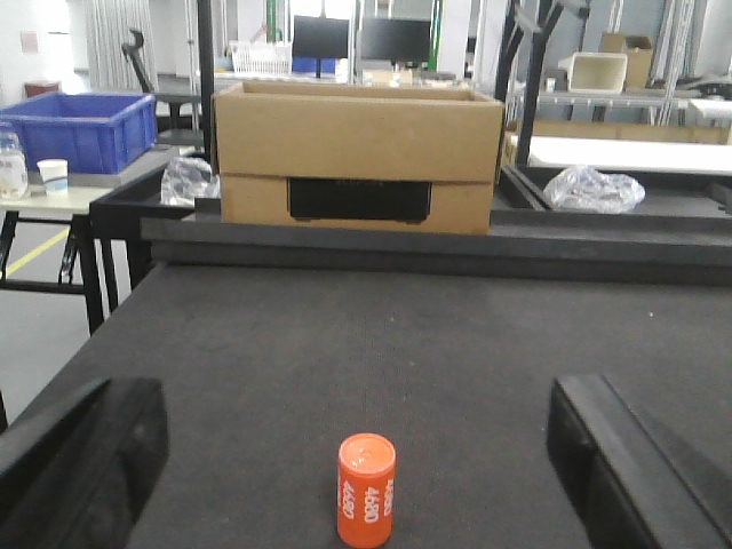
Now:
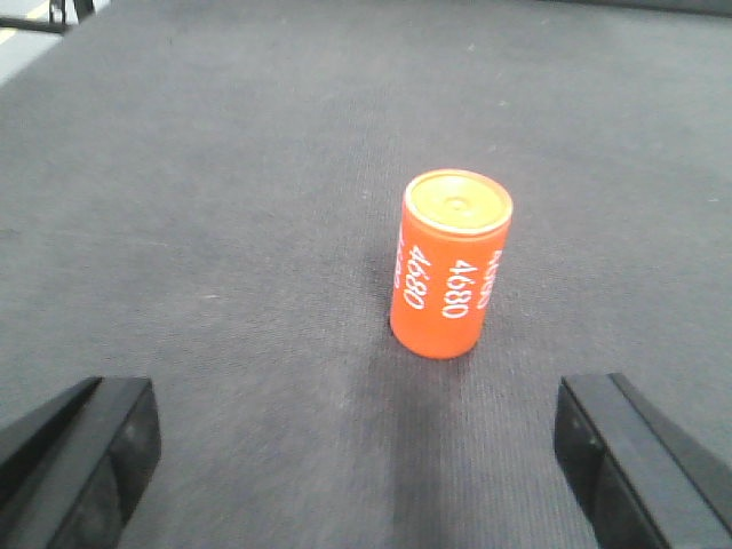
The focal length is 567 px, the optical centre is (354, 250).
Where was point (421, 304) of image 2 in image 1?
[352, 515]
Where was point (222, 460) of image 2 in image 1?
out of view
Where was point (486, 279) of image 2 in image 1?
[386, 497]
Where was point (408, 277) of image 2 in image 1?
[344, 499]
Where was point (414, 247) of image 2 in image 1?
[345, 481]
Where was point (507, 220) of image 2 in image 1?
[393, 462]
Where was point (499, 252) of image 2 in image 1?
[390, 481]
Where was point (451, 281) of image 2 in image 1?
[366, 500]
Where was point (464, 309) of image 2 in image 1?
[376, 516]
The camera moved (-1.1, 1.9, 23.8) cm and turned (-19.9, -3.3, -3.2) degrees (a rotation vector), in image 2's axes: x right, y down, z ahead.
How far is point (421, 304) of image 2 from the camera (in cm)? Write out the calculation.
In image 1: (352, 515)
Lens distortion: small
Without the rotation = (352, 515) rotated by (19.9, 3.3, 3.2) degrees = (375, 302)
Parallax in x = 375 - 421 = -46 px
Pixels from centre = 375 - 354 = 21 px
Depth = (focal length · move right - pixels from centre · move ahead) / parallax = (567 · (-1.1) - 21 · 23.8) / (-46) = (-623.7 - 499.8) / (-46) = -1123.5 / (-46) = 24.4 cm
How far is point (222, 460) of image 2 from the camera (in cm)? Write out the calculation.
In image 1: out of view, so can't triangulate
Depth by eye ≈ 22.7 cm
